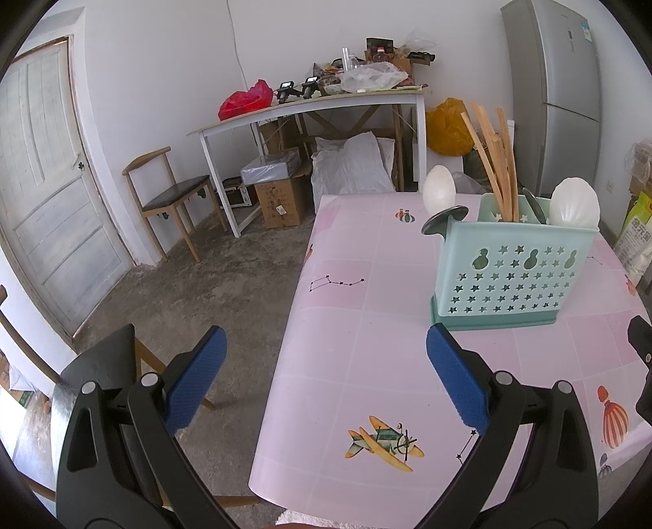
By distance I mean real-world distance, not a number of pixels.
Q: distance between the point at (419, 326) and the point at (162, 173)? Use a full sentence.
Measured in 3D, the distance from the point at (419, 326) to the point at (162, 173) is 1.8 metres.
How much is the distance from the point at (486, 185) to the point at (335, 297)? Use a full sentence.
A straight line from the point at (486, 185) to the point at (335, 297) would be 1.9 metres long.
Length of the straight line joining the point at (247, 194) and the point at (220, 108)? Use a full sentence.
The distance from the point at (247, 194) to the point at (220, 108) is 0.8 metres.
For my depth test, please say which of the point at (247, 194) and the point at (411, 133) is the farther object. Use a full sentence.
Of the point at (247, 194) and the point at (411, 133), the more remote from the camera is the point at (247, 194).
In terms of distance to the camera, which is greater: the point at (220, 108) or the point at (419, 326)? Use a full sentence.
Of the two, the point at (220, 108) and the point at (419, 326), the farther is the point at (220, 108).
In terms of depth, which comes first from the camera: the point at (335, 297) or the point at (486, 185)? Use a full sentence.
In the depth comparison of the point at (335, 297) and the point at (486, 185), the closer one is the point at (335, 297).
